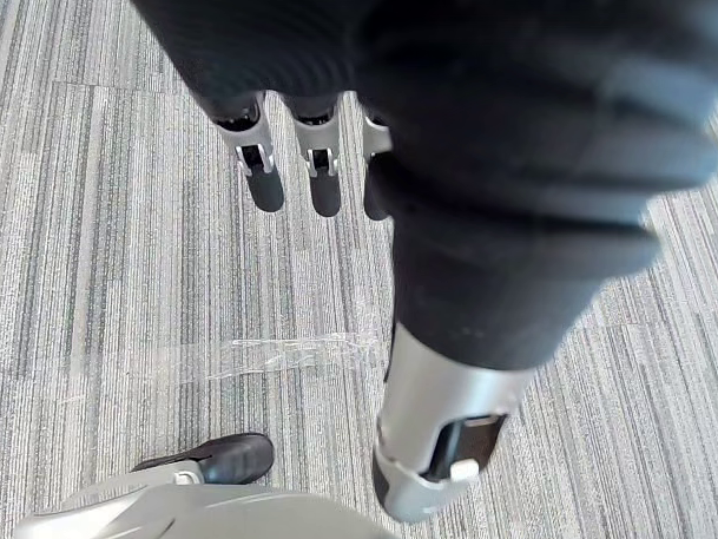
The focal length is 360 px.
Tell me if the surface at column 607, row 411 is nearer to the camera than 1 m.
yes

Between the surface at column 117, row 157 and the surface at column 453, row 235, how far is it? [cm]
71.9 cm

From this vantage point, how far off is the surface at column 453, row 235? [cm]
4.6 cm

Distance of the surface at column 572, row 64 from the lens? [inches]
1.5 in

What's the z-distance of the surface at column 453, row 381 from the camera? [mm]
56 mm

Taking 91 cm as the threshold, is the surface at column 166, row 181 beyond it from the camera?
no

